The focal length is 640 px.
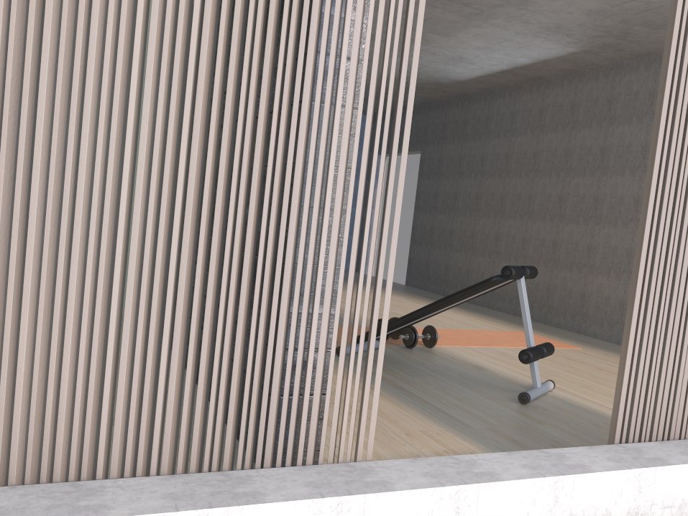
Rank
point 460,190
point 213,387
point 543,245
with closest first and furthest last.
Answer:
point 213,387, point 543,245, point 460,190

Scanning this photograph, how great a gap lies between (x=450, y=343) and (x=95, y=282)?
4.01 m

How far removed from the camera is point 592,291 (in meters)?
6.43

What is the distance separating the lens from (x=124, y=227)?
1429mm

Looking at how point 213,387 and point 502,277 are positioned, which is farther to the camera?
point 502,277

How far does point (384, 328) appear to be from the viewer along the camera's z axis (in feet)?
5.68

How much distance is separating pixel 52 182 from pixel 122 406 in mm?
522

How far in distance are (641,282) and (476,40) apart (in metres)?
4.64

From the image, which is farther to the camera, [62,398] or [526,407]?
[526,407]

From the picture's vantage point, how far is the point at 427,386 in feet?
12.1

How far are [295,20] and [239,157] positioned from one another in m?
0.36

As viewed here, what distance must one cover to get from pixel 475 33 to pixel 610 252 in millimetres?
2494

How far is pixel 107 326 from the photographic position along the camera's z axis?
1.47m

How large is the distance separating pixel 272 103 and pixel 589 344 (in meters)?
4.55

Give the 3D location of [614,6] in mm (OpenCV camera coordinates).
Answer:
(2091, -1944, 4937)

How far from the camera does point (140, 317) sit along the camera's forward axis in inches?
57.5

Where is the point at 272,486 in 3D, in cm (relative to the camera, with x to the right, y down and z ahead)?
(-17, 54, 150)

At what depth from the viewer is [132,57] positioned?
4.72ft

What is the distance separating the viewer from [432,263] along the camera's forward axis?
9.13 metres

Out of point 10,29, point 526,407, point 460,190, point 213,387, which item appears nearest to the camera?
point 10,29

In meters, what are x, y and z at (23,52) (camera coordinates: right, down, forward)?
(-0.67, -0.43, 1.34)

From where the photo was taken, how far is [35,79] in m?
1.34

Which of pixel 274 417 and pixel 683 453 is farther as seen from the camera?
pixel 683 453
